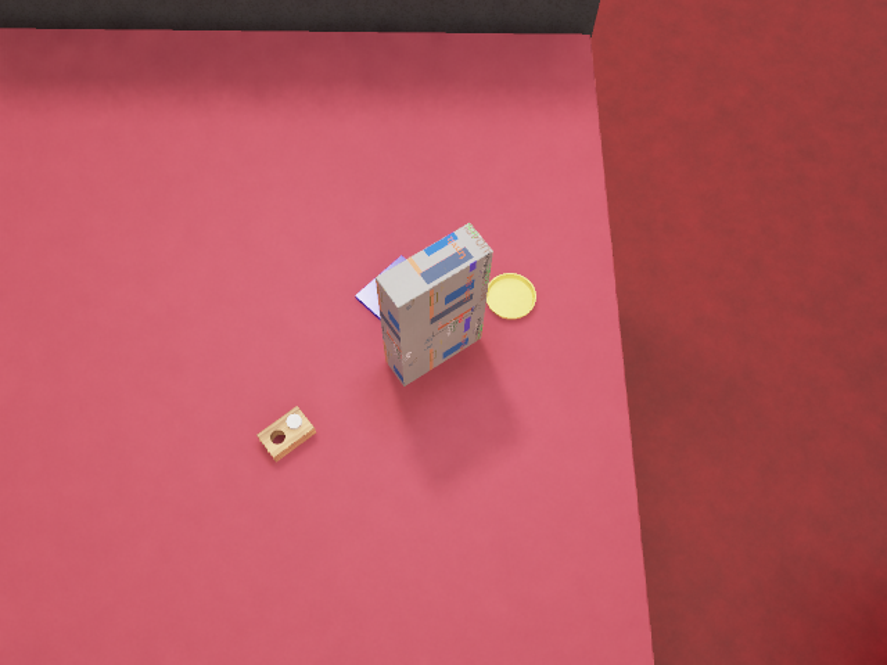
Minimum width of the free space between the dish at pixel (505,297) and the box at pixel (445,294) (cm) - 3.3 cm
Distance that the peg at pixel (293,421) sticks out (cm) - 0.6 cm
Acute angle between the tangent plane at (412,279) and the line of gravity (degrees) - 90°
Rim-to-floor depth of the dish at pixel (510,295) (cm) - 0.8 cm
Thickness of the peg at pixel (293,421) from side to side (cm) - 1.9 cm
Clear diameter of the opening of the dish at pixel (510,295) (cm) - 6.5 cm
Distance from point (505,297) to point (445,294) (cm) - 23.1 cm
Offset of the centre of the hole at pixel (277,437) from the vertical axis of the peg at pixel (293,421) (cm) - 2.7 cm
